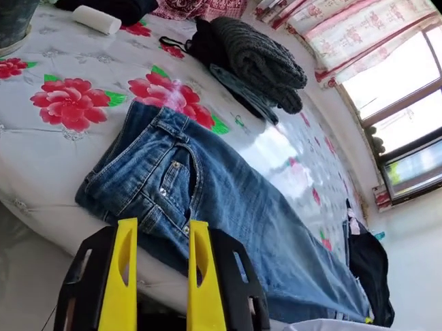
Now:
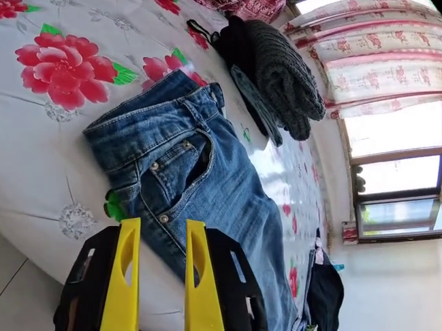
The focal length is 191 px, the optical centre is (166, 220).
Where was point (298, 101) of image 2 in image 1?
[277, 77]
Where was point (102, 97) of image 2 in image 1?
[102, 118]
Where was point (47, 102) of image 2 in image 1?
[63, 129]
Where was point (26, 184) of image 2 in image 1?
[58, 185]
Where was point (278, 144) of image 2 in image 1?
[275, 122]
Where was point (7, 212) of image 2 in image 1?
[46, 208]
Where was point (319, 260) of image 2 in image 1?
[355, 230]
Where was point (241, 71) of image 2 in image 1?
[219, 67]
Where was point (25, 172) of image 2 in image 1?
[56, 178]
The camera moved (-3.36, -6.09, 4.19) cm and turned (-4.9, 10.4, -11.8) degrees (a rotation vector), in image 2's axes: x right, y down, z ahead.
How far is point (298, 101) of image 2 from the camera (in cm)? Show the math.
In image 1: (277, 77)
Lens distortion: too large to triangulate
Depth by eye ≈ 39.5 cm
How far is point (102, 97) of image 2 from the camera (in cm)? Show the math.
In image 1: (102, 118)
Lens distortion: too large to triangulate
Depth by eye ≈ 20.0 cm
